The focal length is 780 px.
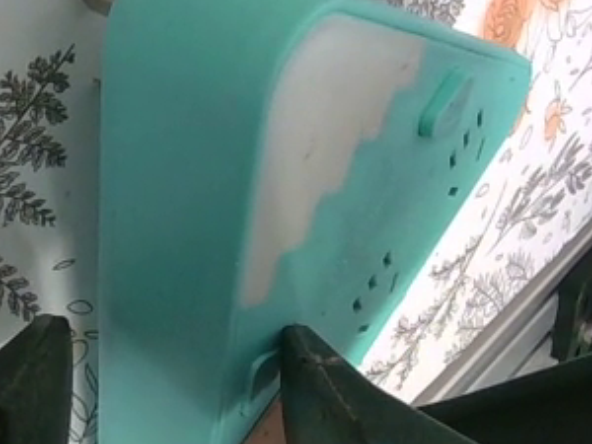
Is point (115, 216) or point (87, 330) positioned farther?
point (87, 330)

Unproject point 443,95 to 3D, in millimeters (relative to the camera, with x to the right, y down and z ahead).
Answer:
(29, -25, 161)

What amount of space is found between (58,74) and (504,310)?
0.266 meters

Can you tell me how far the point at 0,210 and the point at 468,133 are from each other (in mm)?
110

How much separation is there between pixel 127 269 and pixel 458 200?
102 millimetres

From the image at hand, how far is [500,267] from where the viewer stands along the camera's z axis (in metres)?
0.334

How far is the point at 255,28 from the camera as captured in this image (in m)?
0.107

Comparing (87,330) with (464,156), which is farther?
(464,156)

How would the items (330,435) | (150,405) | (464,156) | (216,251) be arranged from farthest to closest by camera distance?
1. (464,156)
2. (150,405)
3. (216,251)
4. (330,435)

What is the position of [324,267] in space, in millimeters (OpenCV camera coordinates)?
(5, 9, 149)

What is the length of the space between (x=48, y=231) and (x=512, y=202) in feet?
0.716

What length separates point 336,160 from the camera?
0.133 metres

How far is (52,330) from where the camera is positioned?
130 mm

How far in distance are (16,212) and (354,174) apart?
0.204 feet

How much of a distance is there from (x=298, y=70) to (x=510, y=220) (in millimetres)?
231

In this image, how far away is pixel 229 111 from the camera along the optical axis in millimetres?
109

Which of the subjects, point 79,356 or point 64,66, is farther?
point 79,356

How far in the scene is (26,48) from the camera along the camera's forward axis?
12.9 cm

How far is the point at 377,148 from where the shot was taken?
0.146m

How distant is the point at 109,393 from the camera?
0.154 metres

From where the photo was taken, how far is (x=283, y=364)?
137mm

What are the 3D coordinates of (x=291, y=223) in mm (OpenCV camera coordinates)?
(-1, 0, 129)

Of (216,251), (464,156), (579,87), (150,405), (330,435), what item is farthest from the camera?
(579,87)
